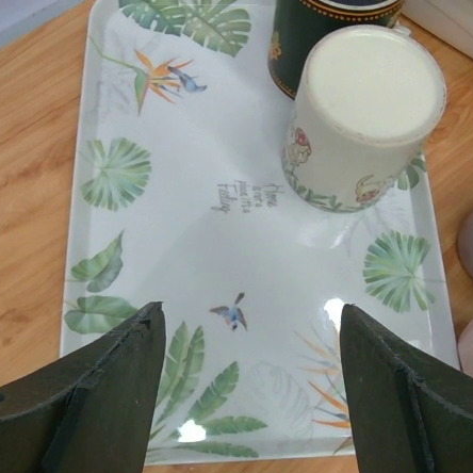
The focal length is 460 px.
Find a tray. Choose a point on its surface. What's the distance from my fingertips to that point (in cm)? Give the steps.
Where the fingertips would meet: pixel (250, 313), depth: about 14.9 cm
Tray: pixel (198, 237), depth: about 39.3 cm
Forward = object depth - fingertip depth = 39.3 - 14.9 = 24.4 cm
Right of the fingertips: about -4.7 cm
Down from the fingertips: about -3.7 cm
Total distance = sqrt(forward^2 + right^2 + down^2) = sqrt(24.4^2 + (-4.7)^2 + (-3.7)^2) = 25.1 cm
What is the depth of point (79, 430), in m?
0.073
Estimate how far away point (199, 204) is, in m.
0.402
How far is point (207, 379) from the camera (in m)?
0.358
